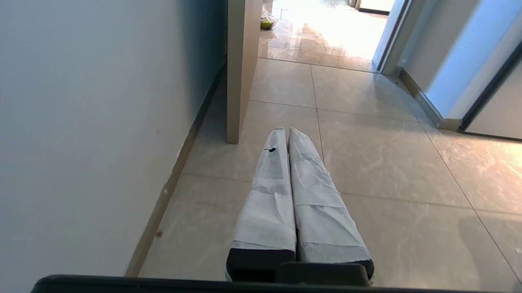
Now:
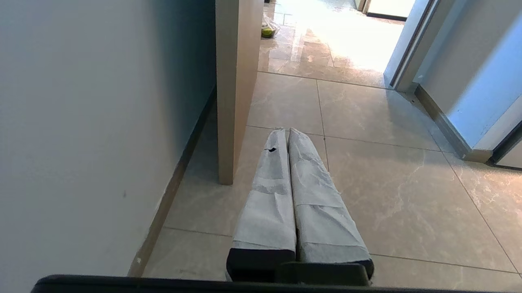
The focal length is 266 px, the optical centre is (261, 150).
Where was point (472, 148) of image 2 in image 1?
[444, 117]
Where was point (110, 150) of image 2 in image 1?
[152, 90]
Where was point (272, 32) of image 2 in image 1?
[270, 24]
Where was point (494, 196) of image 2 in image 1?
[460, 155]
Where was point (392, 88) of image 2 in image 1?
[379, 72]
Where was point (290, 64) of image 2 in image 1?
[287, 52]
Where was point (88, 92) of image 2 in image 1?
[143, 40]
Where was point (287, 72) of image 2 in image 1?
[284, 58]
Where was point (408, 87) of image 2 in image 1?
[393, 71]
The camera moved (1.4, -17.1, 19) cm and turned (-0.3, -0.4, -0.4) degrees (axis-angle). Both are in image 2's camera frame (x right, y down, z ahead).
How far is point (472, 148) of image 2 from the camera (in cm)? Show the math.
Same point in image 1: (444, 117)
Lens distortion: small
Corrected for the turn = (444, 117) rotated by (0.3, 0.4, 0.4) degrees = (447, 117)
Parallax in y = 117 - 148 = -31 px
Pixels from centre = 117 - 150 = -33 px
Depth = (focal length · move down - pixels from centre · move ahead) / parallax = (266 · (-17.1) - (-33) · 19) / (-31) = (-4548.6 - (-627)) / (-31) = -3921.6 / (-31) = 126.5 cm
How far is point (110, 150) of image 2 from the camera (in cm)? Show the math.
Same point in image 1: (152, 90)
Lens distortion: small
Corrected for the turn = (152, 90) rotated by (0.3, 0.4, 0.4) degrees = (154, 88)
Parallax in y = 88 - 150 = -62 px
Pixels from centre = 88 - 150 = -62 px
Depth = (focal length · move down - pixels from centre · move ahead) / parallax = (266 · (-17.1) - (-62) · 19) / (-62) = (-4548.6 - (-1178)) / (-62) = -3370.6 / (-62) = 54.4 cm
